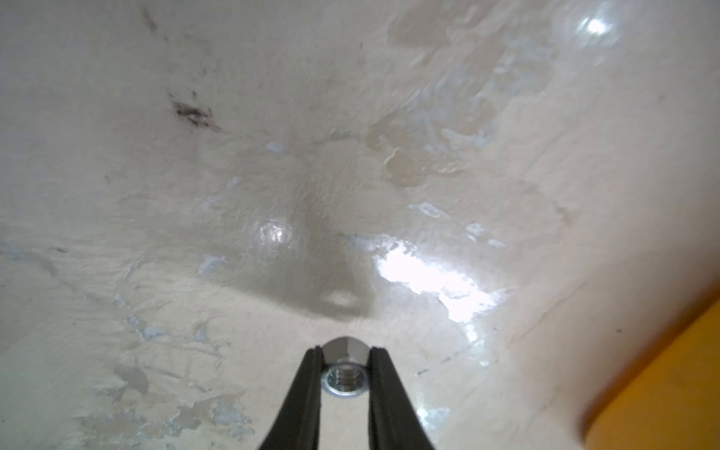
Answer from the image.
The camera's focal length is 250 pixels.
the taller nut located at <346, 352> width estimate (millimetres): 13
